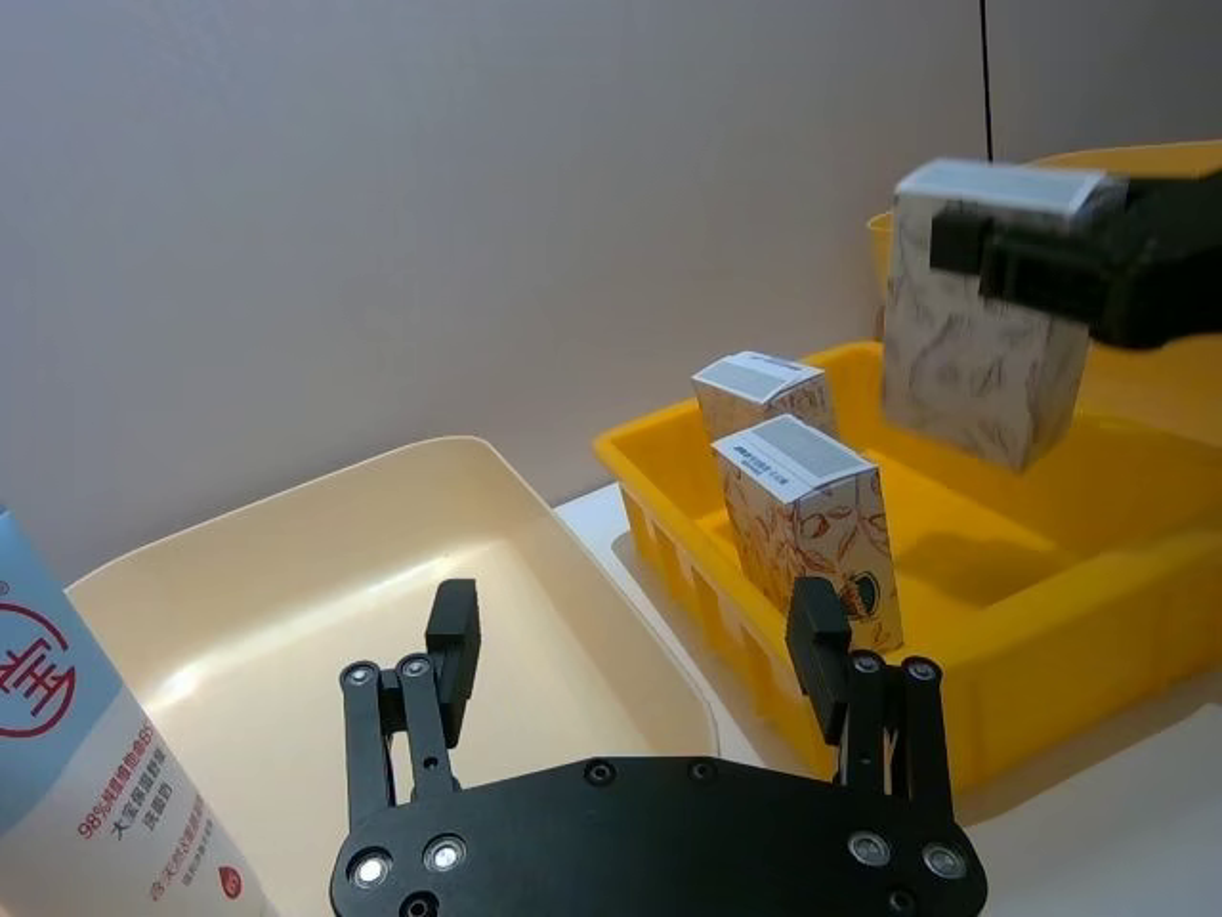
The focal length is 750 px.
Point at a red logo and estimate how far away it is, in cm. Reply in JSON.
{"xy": [35, 679], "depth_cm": 20.0}
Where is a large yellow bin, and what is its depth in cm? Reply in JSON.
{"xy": [1062, 583], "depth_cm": 22.4}
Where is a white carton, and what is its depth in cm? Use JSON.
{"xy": [804, 497], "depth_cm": 24.5}
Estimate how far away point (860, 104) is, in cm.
50.7
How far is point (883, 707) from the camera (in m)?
0.15
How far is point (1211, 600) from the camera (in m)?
0.24
